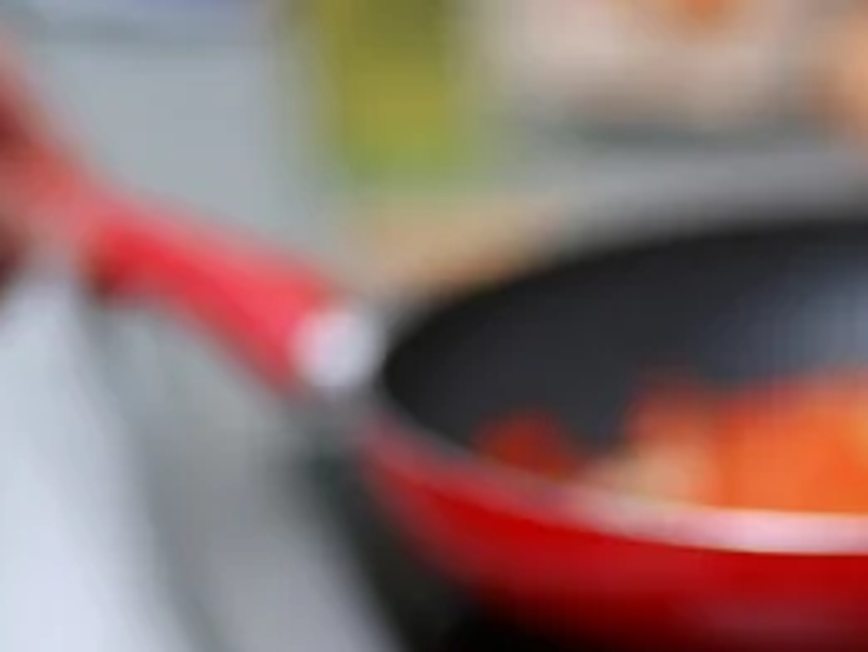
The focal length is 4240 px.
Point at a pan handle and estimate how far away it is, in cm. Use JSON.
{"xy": [201, 277], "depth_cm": 113.0}
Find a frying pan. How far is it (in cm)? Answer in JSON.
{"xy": [806, 324], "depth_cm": 117.2}
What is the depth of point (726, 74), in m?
1.423
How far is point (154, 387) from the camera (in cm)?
123.9
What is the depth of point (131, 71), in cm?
149.6
